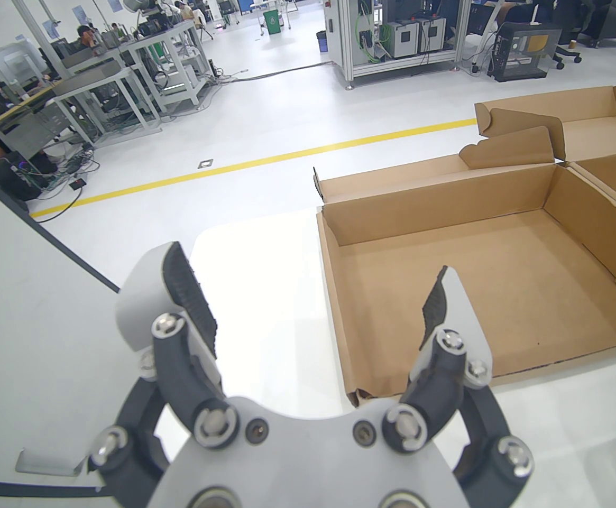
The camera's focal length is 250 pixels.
In three-dimensional space, how far apart are the spot at (258, 222) and the spot at (244, 127)? Use m.
=> 2.21 m
Taking 6.2 m as the threshold, is the spot at (229, 45) beyond it from the camera? Answer yes or no.
=> No
The spot at (244, 127) is how far from the camera? Use m.
=> 2.27 m
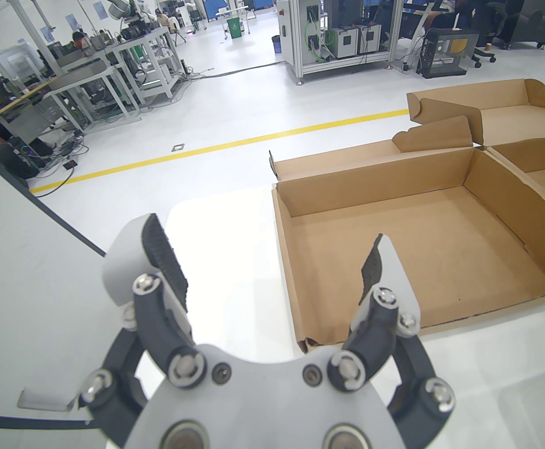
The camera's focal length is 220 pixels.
In three-dimensional space, how far apart are the spot at (292, 55) and the spot at (331, 330)? Use m.
=> 2.95 m
Taking 2 m as the threshold, is the spot at (94, 125) beyond it from the camera? Answer yes or no.
=> Yes
The spot at (219, 178) is how far from the camera? Use m.
=> 1.54 m
